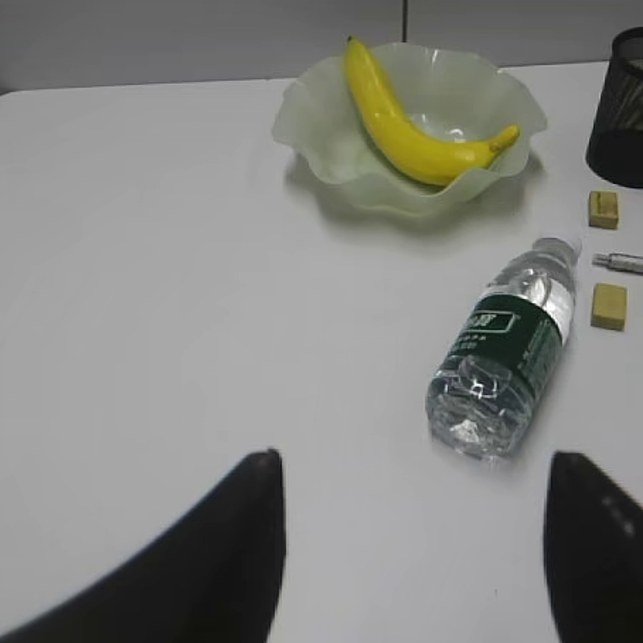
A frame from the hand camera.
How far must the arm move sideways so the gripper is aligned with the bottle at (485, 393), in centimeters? 4.2 cm right.
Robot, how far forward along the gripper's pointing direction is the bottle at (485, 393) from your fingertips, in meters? 0.234 m.
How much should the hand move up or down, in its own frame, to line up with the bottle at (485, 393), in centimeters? 9.7 cm down.
